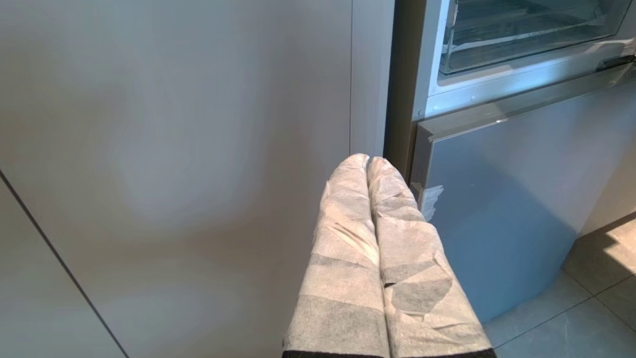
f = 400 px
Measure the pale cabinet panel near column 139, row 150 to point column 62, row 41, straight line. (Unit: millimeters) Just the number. 145
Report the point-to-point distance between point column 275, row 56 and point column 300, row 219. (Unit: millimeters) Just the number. 298
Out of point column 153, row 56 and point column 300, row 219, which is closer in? point column 153, row 56
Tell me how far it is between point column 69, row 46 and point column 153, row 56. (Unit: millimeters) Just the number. 79
